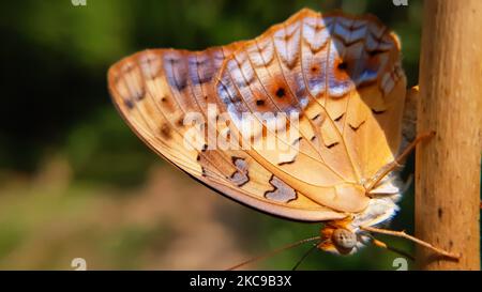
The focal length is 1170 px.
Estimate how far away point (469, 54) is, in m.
0.107
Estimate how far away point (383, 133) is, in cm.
13.1
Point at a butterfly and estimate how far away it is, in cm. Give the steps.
Position in the image: (282, 121)
Edge pixels: (108, 79), (410, 147)
Span in the image = √((410 − 108)² + (147 − 79)²) = 310 px
Real span ≈ 3.5 cm
Distance = focal length × real span ÷ span in the image = 1170 × 3.5 ÷ 310 = 13.2 cm
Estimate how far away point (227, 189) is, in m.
0.129
